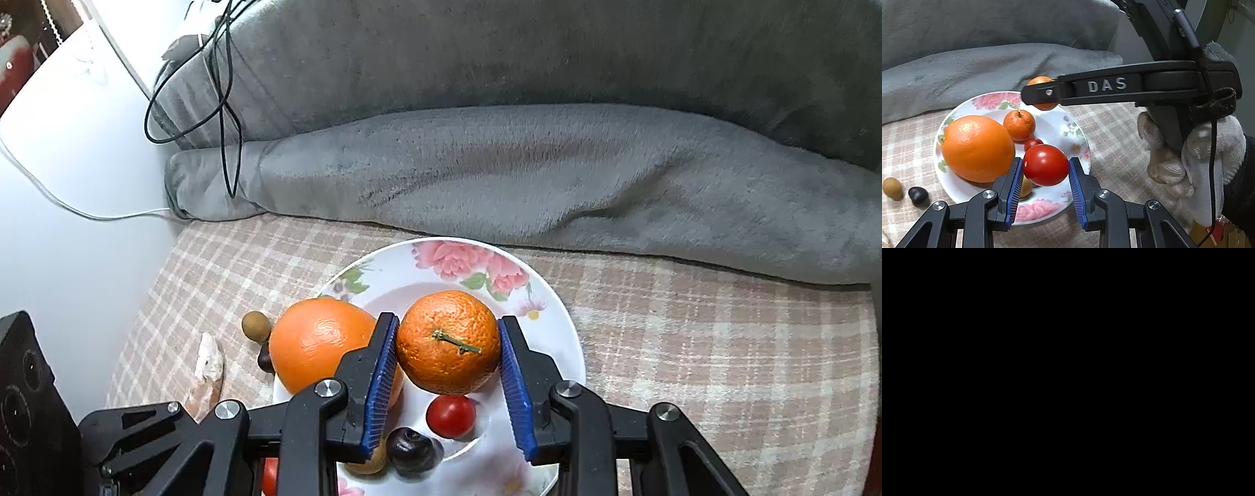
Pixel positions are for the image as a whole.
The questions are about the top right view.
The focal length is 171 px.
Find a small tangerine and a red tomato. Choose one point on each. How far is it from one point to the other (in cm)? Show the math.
Small tangerine: at (1019, 126), depth ≈ 20.1 cm
Red tomato: at (1045, 164), depth ≈ 10.6 cm
Offset in the image plane ≈ 3.8 cm
Depth offset = 20.1 - 10.6 = 9.5 cm
Distance = sqrt(offset in the image plane^2 + depth offset^2) = sqrt(3.8^2 + 9.5^2) = 10.2 cm
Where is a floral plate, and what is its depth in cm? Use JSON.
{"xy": [1076, 128], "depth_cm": 22.1}
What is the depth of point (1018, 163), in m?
0.110
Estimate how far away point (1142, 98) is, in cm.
7.3
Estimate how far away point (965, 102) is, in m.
0.208
